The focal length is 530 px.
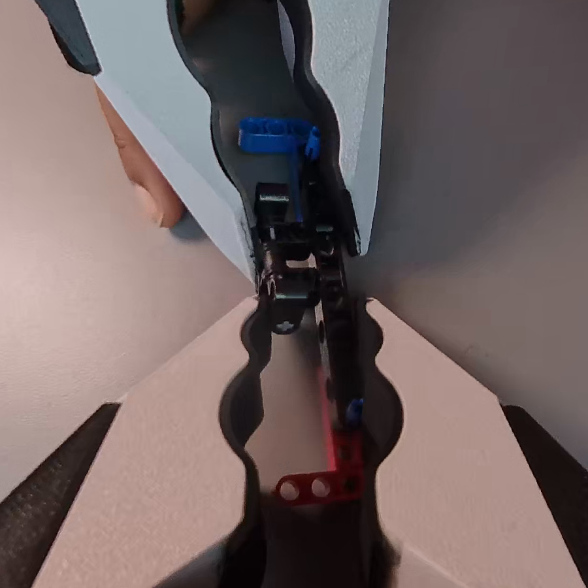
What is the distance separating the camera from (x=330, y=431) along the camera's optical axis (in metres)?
0.135

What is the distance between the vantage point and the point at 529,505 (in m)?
0.072

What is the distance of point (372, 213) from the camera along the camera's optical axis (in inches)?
6.02

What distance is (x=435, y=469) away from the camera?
7.8 cm

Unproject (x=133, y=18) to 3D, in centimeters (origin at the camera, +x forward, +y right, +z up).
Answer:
(12.8, -3.5, 6.1)

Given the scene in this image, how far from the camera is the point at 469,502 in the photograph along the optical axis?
0.072 metres

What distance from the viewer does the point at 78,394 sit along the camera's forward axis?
166 mm

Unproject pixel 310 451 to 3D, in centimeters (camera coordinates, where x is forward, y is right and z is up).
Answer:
(14.3, 0.5, -4.4)

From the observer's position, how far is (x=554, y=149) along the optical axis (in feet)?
0.539

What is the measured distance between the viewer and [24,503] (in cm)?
7.4

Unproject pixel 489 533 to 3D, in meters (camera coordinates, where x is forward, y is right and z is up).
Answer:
(0.068, 0.027, -0.033)

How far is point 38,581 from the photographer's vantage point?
6.3 centimetres
